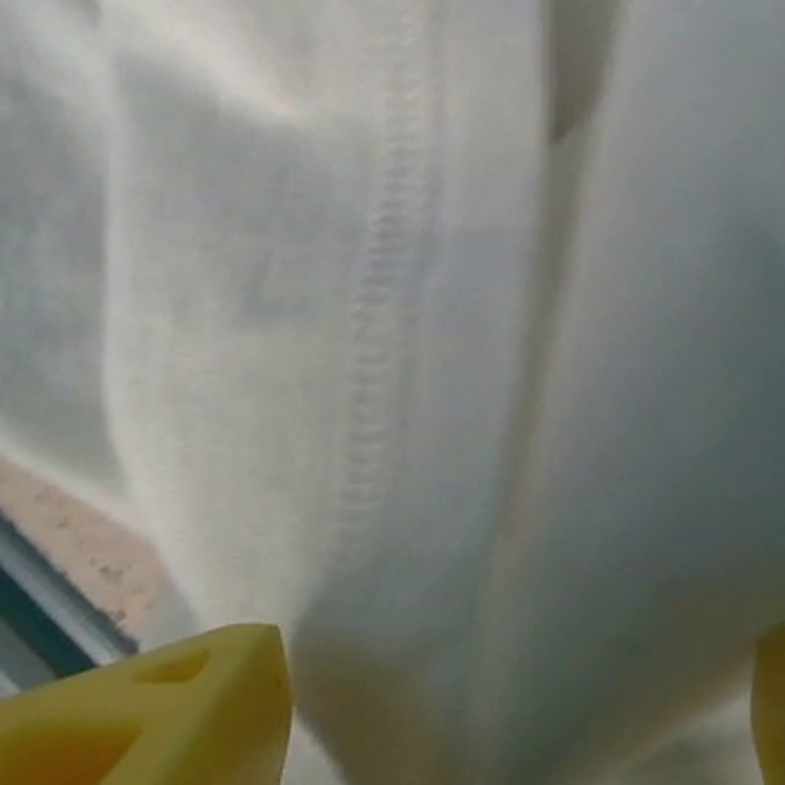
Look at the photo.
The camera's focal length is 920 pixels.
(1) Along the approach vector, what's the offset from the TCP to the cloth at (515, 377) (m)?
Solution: It's 0.020 meters.
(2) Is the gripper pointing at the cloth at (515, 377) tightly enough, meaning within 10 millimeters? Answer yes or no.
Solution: no
